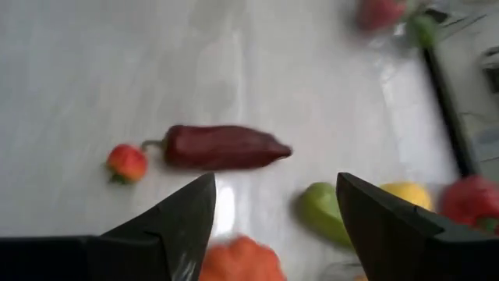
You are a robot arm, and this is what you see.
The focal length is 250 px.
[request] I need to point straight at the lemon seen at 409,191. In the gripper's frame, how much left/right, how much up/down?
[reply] right: 0.164 metres; down: 0.092 metres
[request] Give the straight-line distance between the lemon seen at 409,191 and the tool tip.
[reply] roughly 0.238 metres
